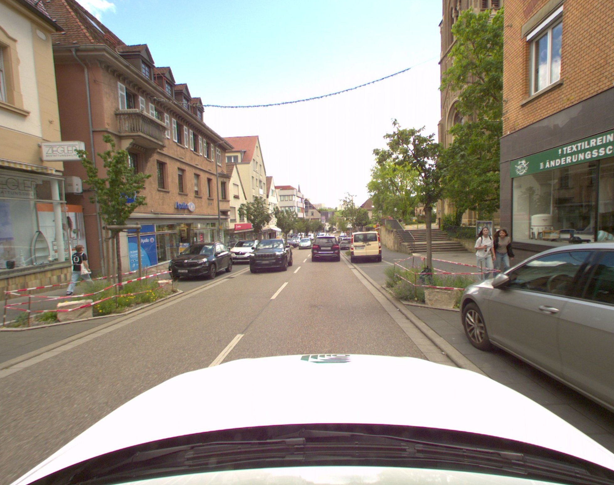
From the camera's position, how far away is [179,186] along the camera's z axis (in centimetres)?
2030

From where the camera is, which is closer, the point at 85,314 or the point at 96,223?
the point at 85,314

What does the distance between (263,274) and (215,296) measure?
521 centimetres

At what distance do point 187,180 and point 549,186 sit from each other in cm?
1999

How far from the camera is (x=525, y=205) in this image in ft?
32.0

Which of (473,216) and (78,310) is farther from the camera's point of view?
(473,216)

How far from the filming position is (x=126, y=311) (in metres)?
7.31

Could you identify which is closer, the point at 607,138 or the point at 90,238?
the point at 607,138

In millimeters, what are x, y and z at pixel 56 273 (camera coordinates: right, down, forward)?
(-8572, 1033, 10871)

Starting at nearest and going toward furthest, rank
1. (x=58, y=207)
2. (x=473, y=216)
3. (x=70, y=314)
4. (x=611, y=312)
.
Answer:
1. (x=611, y=312)
2. (x=70, y=314)
3. (x=58, y=207)
4. (x=473, y=216)

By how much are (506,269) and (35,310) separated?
10006 mm

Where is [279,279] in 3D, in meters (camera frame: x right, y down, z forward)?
(-1.02, 1.41, 11.65)

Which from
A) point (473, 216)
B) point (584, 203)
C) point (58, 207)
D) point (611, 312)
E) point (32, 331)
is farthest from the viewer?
point (473, 216)

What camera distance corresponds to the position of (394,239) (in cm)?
2729

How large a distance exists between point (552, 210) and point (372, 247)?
368 inches

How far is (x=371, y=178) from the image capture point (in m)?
55.2

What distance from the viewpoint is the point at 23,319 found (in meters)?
6.42

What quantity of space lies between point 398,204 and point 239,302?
44.9m

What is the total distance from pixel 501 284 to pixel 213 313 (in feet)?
18.0

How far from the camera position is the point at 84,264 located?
9855mm

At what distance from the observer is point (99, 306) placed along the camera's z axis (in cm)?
711

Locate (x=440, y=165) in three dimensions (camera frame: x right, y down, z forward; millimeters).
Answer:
(3373, -1922, 7446)

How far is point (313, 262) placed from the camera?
1948 centimetres
